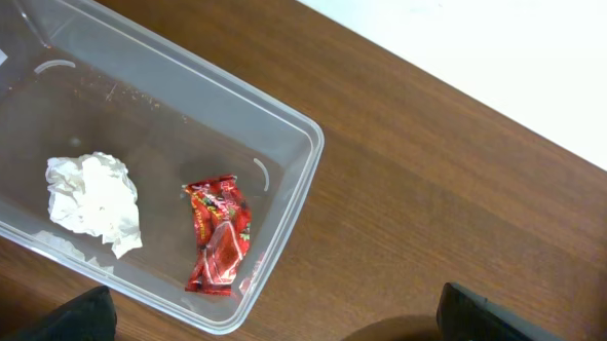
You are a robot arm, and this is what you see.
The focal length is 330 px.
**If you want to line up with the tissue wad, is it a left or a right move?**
left

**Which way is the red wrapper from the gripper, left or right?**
left

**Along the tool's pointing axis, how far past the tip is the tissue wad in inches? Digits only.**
7.1

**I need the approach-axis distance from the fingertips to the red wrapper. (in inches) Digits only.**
8.2

